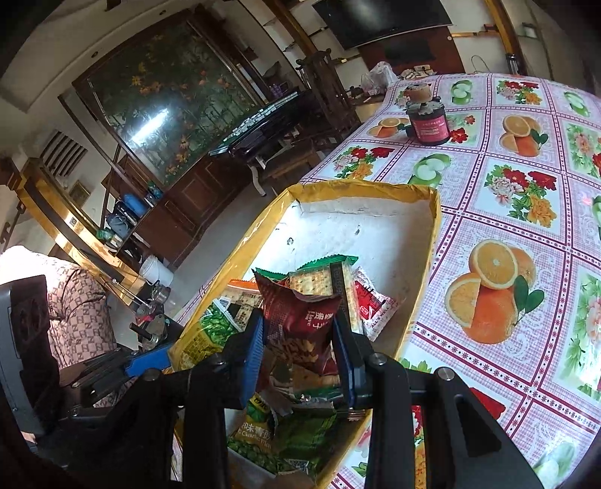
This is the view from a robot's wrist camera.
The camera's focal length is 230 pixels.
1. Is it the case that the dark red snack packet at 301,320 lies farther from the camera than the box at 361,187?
no
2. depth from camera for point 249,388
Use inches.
2.8 in
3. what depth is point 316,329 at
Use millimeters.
100 mm
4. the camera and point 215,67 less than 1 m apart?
no
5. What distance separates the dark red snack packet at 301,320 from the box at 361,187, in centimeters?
17.1 cm
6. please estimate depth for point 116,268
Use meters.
2.097 m
